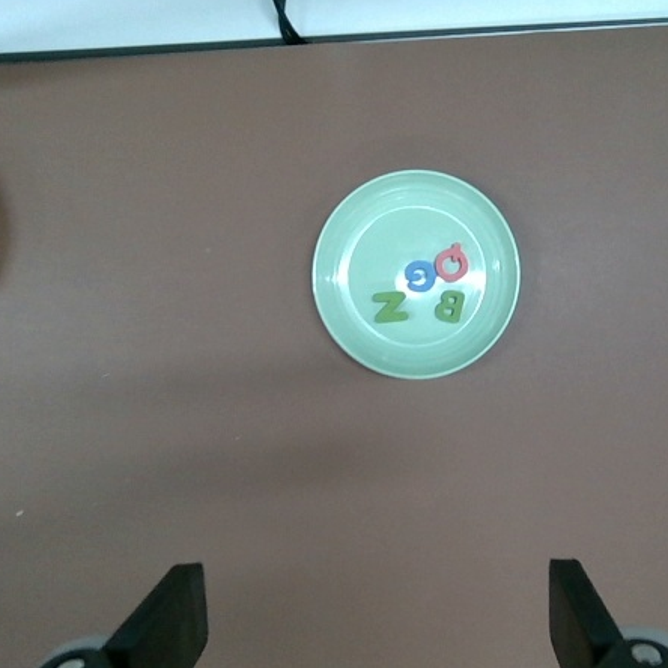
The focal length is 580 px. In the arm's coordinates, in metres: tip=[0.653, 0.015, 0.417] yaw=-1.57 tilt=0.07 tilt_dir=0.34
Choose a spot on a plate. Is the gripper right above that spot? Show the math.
Plate: at (417, 258)
Where the gripper would land: (411, 396)
Error right in the picture ≈ 0.007 m
Error up in the picture ≈ 0.136 m
Picture right, in the arm's axes = (cos(yaw), sin(yaw)) = (cos(-1.57), sin(-1.57)) = (0.001, -1.000)
Picture up, in the arm's axes = (-sin(yaw), cos(yaw)) = (1.000, 0.001)
Move = error right × picture right + error up × picture up = 0.007 × (0.001, -1.000) + 0.136 × (1.000, 0.001) = (0.136, -0.007) m
Target = tip + move = (0.653, 0.015) + (0.136, -0.007) = (0.789, 0.008) m
Length of the move = √(0.136² + (-0.007)²) = 0.136 m
Lined up (within 0.02 m)? 0.136 ≥ 0.02, so no
